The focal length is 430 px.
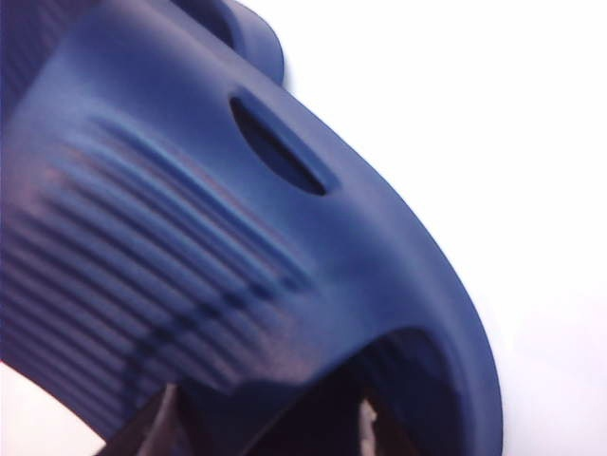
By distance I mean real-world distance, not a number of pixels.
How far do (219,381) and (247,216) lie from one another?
39 mm

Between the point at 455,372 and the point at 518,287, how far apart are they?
3.7 cm

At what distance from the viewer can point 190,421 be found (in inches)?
4.04

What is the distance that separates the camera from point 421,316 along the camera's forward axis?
0.346 feet

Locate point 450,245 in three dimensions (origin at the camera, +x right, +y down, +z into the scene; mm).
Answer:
(45, 6, 137)

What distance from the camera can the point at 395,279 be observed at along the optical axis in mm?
106

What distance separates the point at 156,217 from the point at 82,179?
18mm

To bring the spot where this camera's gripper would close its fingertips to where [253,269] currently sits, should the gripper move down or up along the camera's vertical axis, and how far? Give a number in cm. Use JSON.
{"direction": "up", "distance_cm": 2.8}

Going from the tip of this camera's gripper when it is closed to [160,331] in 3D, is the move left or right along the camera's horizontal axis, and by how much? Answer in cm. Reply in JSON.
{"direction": "left", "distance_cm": 2.5}

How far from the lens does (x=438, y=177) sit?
5.64 inches

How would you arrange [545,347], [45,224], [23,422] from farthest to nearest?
[23,422] → [545,347] → [45,224]

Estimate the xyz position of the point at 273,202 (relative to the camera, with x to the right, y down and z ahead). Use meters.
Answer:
(-0.008, -0.006, 0.101)

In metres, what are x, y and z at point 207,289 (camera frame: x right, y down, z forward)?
(-0.023, 0.014, 0.097)

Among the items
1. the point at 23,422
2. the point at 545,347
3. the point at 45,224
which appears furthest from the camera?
the point at 23,422

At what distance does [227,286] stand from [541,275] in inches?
3.43

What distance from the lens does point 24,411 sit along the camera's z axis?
0.278 meters

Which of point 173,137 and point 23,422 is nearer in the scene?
point 173,137

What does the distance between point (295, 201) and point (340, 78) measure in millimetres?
88

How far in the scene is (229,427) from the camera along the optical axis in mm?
103

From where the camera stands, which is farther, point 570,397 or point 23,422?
point 23,422

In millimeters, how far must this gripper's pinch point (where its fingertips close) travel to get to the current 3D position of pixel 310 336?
16

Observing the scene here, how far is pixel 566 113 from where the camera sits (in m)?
0.124

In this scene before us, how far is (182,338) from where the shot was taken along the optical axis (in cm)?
9.9

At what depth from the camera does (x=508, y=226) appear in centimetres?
12.8

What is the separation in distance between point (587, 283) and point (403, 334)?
0.053 m

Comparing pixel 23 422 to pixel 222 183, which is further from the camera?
pixel 23 422

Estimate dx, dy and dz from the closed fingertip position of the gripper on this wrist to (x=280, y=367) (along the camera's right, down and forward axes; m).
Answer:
(0.002, -0.005, 0.002)
